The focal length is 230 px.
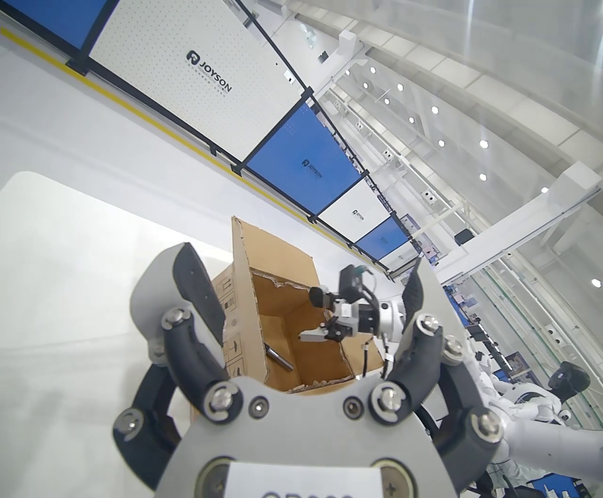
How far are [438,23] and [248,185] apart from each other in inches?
223.18

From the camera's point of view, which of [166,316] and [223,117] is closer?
[166,316]

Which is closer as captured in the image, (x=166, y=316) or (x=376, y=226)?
(x=166, y=316)

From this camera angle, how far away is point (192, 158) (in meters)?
1.987

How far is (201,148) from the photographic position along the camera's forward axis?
2.209 metres

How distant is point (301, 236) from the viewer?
114.90 inches

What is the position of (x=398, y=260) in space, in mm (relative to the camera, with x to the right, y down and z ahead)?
(2207, 274, 5417)

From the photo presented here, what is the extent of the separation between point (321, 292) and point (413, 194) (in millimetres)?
6694

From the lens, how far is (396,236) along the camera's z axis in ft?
15.294

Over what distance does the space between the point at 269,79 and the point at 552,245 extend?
7.393m

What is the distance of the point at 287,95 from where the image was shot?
2.085 meters

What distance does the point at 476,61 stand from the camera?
4351 mm

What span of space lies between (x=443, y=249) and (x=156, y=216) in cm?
649.5

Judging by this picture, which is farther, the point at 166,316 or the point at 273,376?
the point at 273,376

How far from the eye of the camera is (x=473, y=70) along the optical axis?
456.2cm

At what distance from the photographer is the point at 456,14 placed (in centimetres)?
395.0

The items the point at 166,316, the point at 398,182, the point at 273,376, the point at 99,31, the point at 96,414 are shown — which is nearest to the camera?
the point at 166,316

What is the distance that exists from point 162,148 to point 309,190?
5.898 feet

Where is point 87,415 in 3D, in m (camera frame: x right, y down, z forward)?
(-0.290, 0.219, 0.270)

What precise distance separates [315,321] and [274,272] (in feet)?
0.638

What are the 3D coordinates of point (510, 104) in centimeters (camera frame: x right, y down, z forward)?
(411.9, -291.8, 417.2)

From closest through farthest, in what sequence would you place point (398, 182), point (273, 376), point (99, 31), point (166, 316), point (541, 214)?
point (166, 316) < point (273, 376) < point (99, 31) < point (541, 214) < point (398, 182)

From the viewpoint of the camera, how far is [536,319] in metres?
5.456
